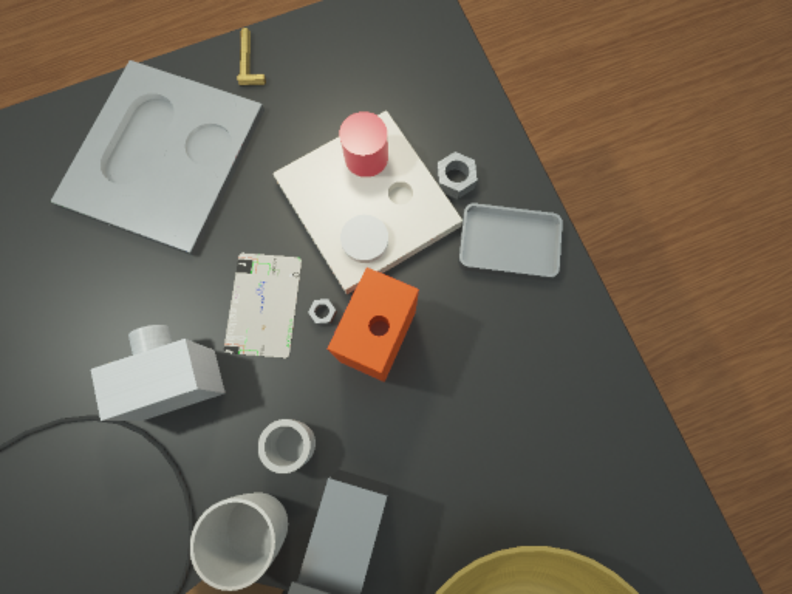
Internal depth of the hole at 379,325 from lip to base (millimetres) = 21
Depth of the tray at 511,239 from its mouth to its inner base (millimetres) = 10
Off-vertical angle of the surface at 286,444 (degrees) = 89
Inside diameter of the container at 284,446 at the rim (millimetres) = 28
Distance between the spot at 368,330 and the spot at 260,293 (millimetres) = 132
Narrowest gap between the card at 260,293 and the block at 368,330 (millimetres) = 42
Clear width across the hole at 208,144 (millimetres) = 41
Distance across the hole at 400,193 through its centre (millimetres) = 22
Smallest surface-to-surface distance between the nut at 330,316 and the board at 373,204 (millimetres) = 15
